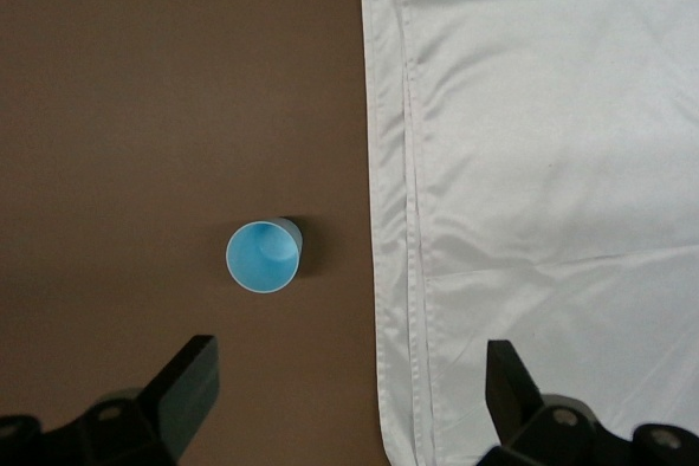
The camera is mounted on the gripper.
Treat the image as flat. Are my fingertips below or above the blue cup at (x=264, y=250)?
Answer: In the image, the fingertips are below the blue cup at (x=264, y=250).
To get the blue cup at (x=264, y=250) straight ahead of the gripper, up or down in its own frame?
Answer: In the gripper frame, the vertical direction toward the blue cup at (x=264, y=250) is down.
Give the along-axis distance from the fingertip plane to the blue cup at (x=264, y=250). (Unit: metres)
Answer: The approach-axis offset between the TCP and the blue cup at (x=264, y=250) is 0.392 metres.
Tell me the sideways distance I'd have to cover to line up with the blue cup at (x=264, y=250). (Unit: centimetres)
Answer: The left/right gap between the gripper fingers and the blue cup at (x=264, y=250) measures 13.4 centimetres to the left.
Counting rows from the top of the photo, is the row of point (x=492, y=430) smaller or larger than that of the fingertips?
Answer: The row number is larger for point (x=492, y=430).
